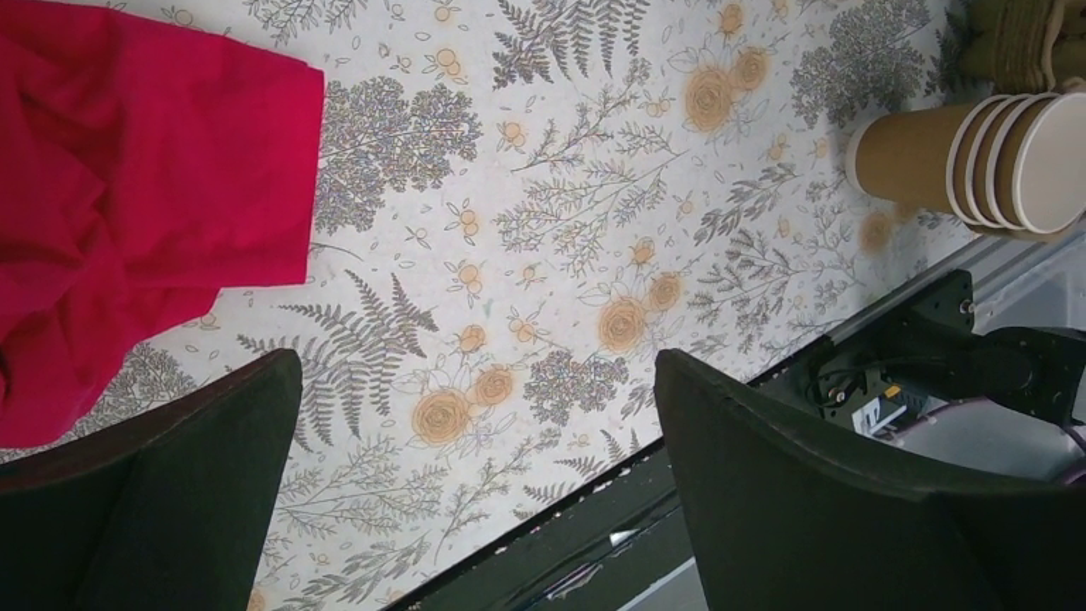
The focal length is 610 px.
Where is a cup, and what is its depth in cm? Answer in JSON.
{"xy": [900, 147], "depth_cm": 44.3}
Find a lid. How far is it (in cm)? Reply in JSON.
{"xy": [1049, 166], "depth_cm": 37.9}
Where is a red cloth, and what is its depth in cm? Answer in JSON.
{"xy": [105, 136], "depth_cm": 28.8}
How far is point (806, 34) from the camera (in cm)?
45.0
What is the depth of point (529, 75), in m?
0.378
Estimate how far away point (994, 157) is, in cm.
38.0
